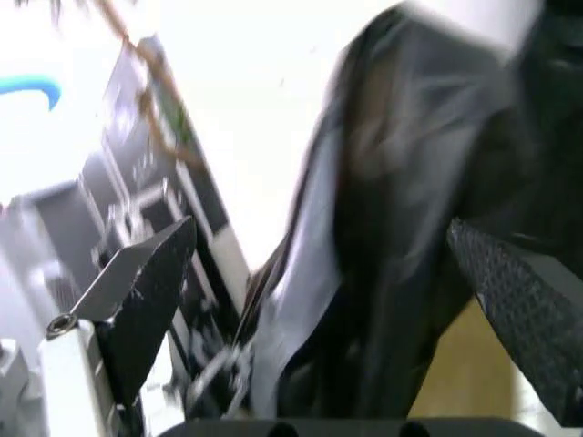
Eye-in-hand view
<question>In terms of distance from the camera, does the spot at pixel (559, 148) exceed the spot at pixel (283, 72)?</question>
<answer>no</answer>
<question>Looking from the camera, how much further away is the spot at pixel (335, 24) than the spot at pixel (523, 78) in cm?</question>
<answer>15.3 cm</answer>
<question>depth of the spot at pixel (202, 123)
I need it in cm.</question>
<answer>79.3 cm</answer>
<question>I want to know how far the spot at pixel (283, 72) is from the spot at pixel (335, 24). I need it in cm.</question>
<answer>13.2 cm</answer>
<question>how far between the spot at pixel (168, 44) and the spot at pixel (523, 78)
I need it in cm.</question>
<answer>76.4 cm</answer>
